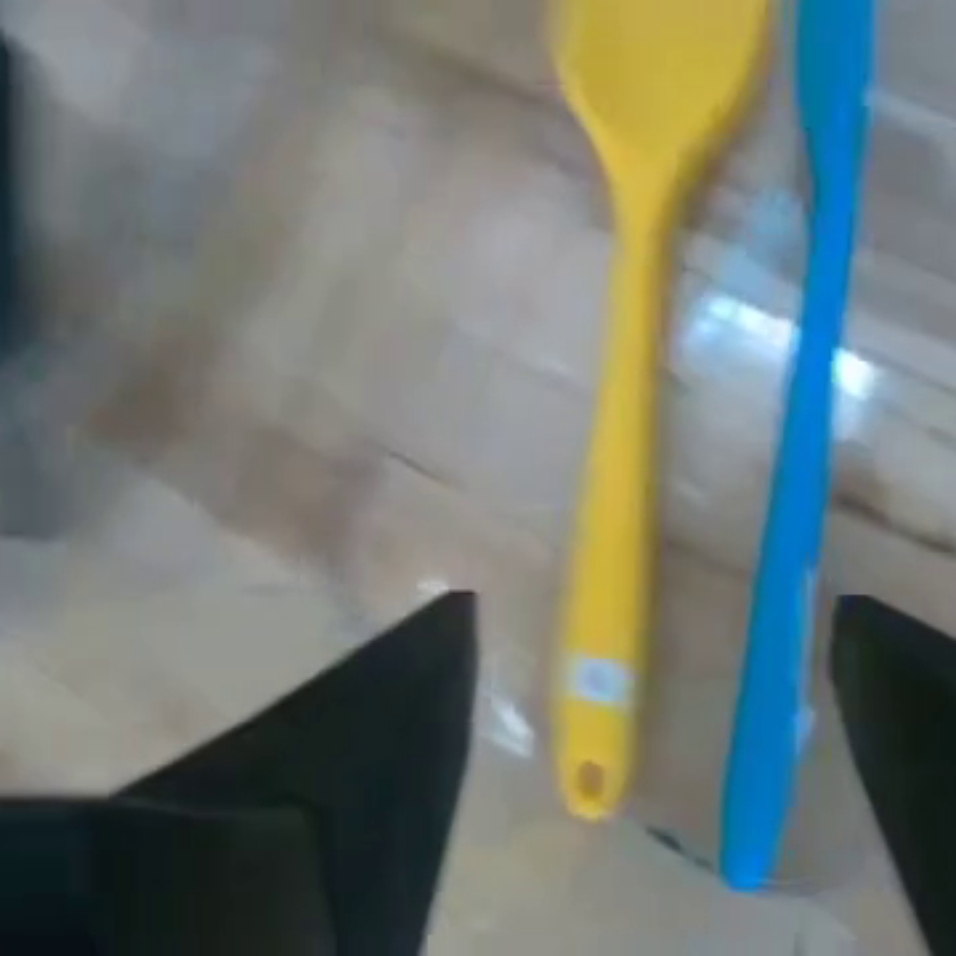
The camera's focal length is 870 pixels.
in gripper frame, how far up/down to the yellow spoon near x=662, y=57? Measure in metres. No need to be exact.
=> up 0.08
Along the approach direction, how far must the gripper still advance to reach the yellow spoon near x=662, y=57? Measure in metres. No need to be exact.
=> 0.10
